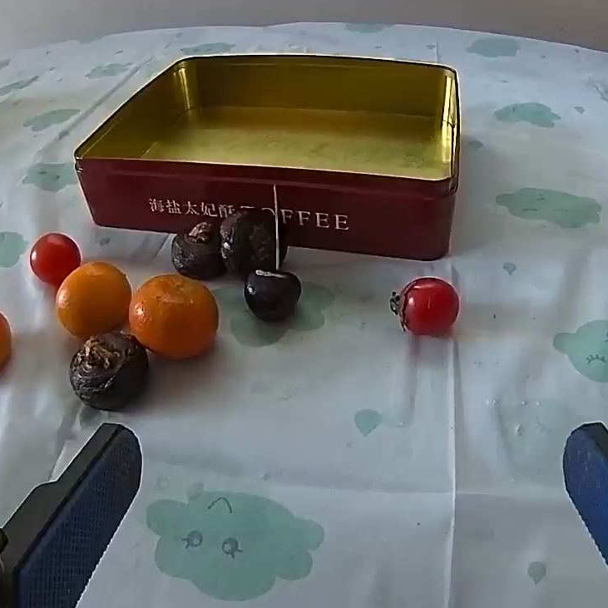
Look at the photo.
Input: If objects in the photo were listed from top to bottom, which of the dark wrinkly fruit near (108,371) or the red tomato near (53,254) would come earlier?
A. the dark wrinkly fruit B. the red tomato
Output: B.
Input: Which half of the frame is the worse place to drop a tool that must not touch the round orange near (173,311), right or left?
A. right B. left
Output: B.
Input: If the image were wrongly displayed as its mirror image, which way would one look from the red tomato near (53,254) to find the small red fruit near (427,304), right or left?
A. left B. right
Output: A.
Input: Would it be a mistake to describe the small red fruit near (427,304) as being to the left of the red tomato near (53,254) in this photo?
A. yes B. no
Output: A.
